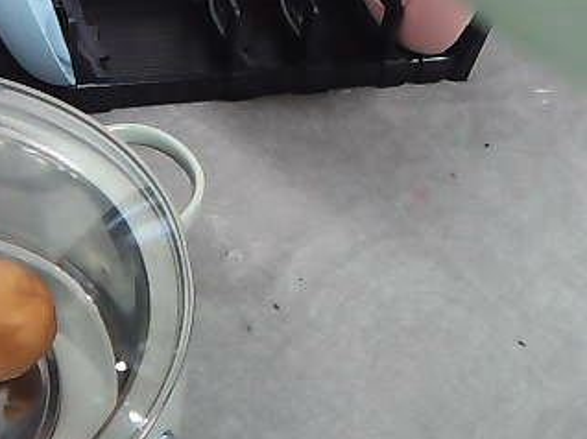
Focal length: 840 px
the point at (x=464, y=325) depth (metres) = 0.547
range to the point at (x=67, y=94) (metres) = 0.580
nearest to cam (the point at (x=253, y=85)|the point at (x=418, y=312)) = point at (x=418, y=312)
